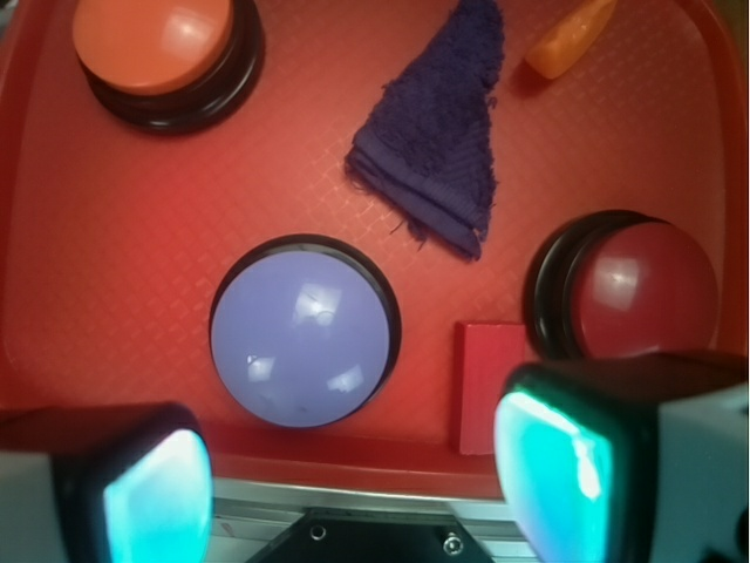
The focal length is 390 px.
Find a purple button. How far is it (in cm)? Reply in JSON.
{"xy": [305, 332], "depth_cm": 14.8}
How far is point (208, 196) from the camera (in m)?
0.180
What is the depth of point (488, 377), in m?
0.173
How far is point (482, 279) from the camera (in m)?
0.185
